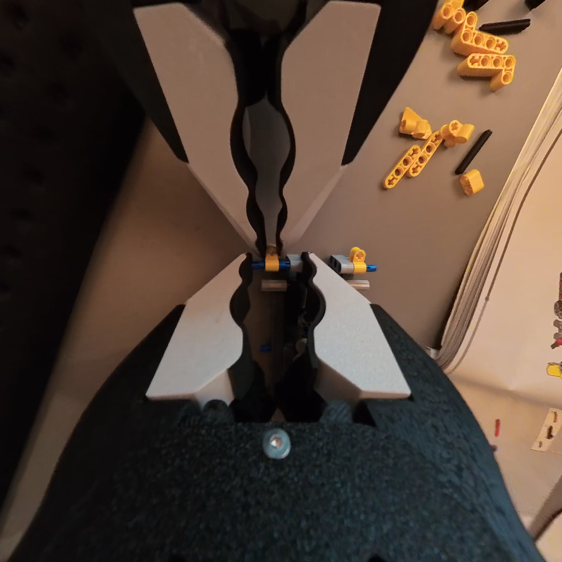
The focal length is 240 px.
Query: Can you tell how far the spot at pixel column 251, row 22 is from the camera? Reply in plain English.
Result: It's roughly 83mm from the lens.
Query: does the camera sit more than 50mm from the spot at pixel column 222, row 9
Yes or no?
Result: yes
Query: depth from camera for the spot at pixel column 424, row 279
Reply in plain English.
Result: Approximately 179mm.
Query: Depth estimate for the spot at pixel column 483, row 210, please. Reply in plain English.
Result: The spot at pixel column 483, row 210 sits about 172mm away.
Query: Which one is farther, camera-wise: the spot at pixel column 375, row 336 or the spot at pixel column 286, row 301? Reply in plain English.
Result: Farther: the spot at pixel column 286, row 301
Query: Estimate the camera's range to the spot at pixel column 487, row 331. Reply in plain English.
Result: That's 171mm.
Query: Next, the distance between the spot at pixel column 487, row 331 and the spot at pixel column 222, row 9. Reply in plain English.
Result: I get 229mm.
